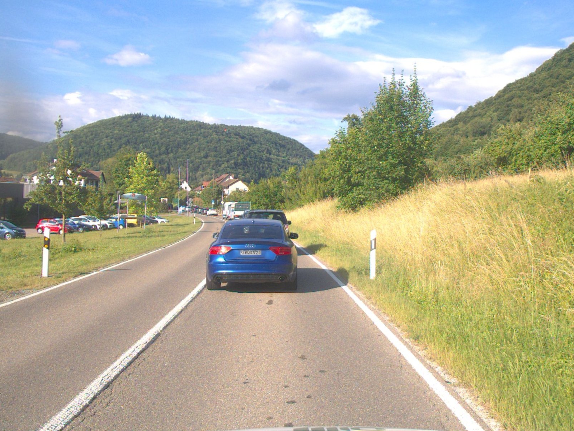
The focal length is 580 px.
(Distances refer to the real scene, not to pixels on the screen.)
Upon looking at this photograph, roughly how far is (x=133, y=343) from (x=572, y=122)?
30257mm

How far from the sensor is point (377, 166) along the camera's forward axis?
33.6 m

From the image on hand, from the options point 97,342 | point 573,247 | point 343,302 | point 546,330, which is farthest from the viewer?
point 573,247

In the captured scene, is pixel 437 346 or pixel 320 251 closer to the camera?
pixel 437 346

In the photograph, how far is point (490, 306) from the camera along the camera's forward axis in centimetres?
777

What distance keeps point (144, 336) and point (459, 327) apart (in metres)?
3.90

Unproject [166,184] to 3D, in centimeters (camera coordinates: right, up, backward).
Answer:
(-1353, 327, -6555)

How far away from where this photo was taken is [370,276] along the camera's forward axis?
1420cm

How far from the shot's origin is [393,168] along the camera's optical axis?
3466 centimetres

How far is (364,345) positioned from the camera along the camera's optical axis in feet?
22.3

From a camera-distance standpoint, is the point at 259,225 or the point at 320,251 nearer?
the point at 259,225

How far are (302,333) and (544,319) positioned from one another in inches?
116

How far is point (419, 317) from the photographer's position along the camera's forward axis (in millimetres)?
8160

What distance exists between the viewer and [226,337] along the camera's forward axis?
7316 mm

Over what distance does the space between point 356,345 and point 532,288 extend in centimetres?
281

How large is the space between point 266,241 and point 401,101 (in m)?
25.1

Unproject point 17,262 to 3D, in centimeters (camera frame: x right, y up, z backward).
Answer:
(-1030, -168, -2255)

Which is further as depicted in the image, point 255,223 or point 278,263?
point 255,223

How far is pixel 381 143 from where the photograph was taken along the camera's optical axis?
33.0 metres

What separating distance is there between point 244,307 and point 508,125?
51629 mm

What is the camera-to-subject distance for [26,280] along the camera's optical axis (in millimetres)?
12871

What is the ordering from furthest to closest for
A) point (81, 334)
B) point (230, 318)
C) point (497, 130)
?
point (497, 130)
point (230, 318)
point (81, 334)

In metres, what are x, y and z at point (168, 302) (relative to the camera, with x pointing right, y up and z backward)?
(-2.08, -1.45, -10.27)
